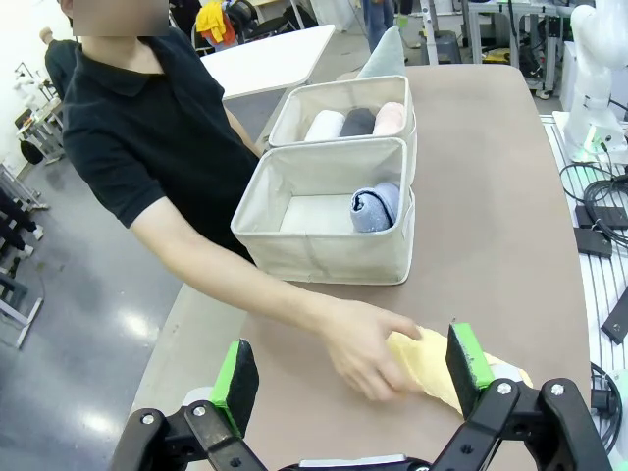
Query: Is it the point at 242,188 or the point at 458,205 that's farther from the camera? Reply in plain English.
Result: Between the point at 242,188 and the point at 458,205, the more distant from the lens is the point at 242,188.
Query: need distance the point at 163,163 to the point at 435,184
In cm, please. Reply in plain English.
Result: The distance separating the point at 163,163 and the point at 435,184 is roughly 53.1 cm.
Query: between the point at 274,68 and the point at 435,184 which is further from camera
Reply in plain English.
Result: In terms of distance to the camera, between the point at 274,68 and the point at 435,184 the larger belongs to the point at 274,68.
